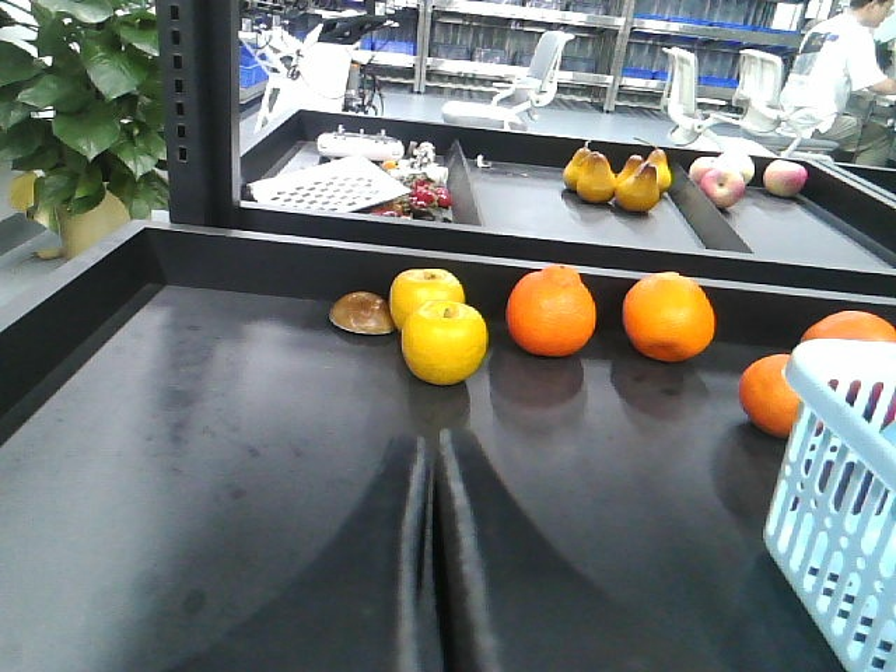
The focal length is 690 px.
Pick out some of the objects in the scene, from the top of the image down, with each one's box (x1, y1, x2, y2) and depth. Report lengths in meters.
green potted plant: [0, 0, 168, 258]; 2.007 m
yellow pear: [563, 141, 591, 190]; 1.366 m
yellow pear: [647, 147, 672, 193]; 1.401 m
yellow pear: [575, 151, 616, 203]; 1.302 m
yellow pear: [617, 154, 644, 185]; 1.319 m
red apple: [689, 155, 717, 183]; 1.429 m
white perforated plastic sheet: [249, 157, 409, 213]; 1.137 m
red apple: [763, 160, 808, 197]; 1.472 m
yellow pear: [615, 161, 661, 213]; 1.260 m
red apple: [700, 165, 746, 209]; 1.324 m
orange fruit: [505, 265, 596, 357]; 0.708 m
yellow apple: [389, 269, 465, 329]; 0.718 m
orange fruit: [623, 272, 715, 363]; 0.714 m
orange fruit: [400, 300, 489, 385]; 0.633 m
orange fruit: [801, 311, 896, 342]; 0.695 m
white plastic basket: [764, 340, 896, 672]; 0.417 m
orange fruit: [739, 354, 799, 438]; 0.625 m

